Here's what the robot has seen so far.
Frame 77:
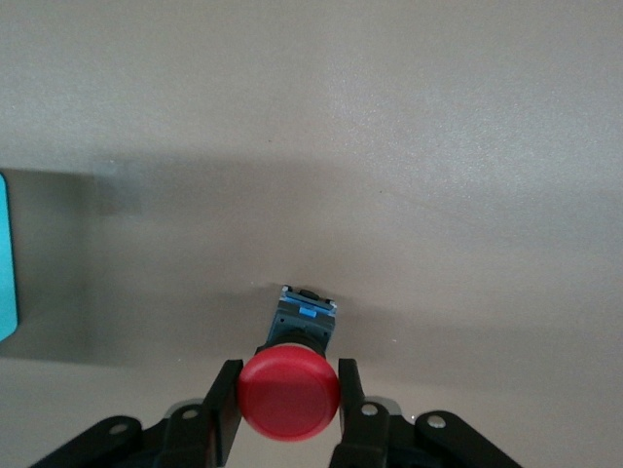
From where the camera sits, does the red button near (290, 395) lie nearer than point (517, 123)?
yes
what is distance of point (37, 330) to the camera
21.7cm
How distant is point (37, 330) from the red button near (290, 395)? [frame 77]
17.2cm
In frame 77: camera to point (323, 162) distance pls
19.5cm
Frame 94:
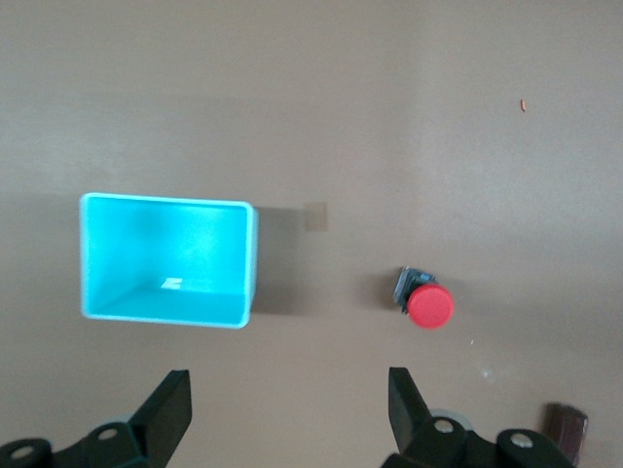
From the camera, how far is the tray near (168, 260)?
39.0cm
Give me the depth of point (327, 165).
37.6cm
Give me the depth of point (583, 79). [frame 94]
36.1cm
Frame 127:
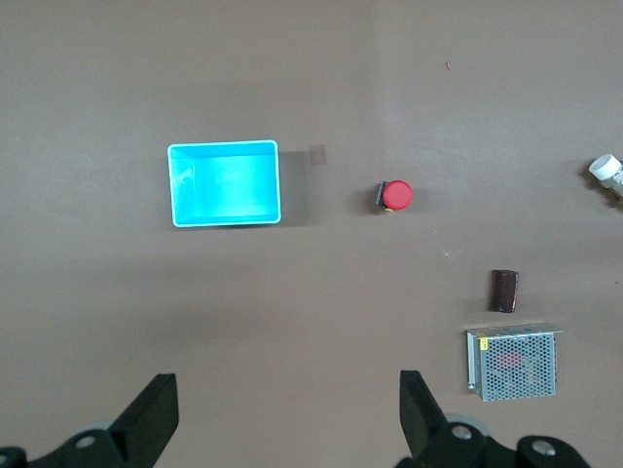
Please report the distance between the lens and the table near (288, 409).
59.8cm
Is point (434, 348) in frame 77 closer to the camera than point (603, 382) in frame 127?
yes
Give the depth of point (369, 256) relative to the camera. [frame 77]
20.4cm
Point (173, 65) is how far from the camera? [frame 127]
54.8cm
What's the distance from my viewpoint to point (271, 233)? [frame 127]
57.1cm
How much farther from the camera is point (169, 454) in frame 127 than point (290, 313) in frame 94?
21.0cm
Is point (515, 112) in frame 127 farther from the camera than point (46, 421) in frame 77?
yes
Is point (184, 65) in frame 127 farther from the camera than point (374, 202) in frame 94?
yes
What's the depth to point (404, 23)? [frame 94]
35.8cm
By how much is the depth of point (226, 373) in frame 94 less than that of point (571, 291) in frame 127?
17.4cm
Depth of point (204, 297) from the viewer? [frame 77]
21.1cm
